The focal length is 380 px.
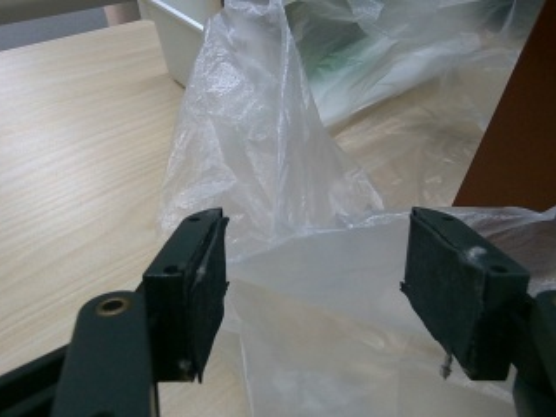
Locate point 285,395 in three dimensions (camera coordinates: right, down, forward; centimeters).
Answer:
(0.4, 8.8, 17.6)

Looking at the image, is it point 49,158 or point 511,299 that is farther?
point 49,158

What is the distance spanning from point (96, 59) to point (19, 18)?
49.08 inches

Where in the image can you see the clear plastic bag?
(284, 183)

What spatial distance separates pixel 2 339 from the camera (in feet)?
0.635

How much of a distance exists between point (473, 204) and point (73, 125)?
12.56 inches

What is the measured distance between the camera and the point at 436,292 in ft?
0.291

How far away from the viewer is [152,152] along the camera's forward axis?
1.009ft

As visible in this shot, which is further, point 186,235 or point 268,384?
point 268,384

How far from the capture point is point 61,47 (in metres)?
0.445

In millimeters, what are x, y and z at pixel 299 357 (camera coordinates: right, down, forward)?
(11, 75, 190)

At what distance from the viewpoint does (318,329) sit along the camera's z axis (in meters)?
0.201

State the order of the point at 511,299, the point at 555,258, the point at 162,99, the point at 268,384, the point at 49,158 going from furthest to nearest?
the point at 162,99 > the point at 49,158 > the point at 268,384 > the point at 555,258 > the point at 511,299

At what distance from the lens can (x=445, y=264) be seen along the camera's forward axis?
0.274 ft

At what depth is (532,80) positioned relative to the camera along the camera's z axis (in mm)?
127

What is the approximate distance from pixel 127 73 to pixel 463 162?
341mm

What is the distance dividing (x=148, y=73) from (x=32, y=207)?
0.204 m

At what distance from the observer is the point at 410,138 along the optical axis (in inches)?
12.51
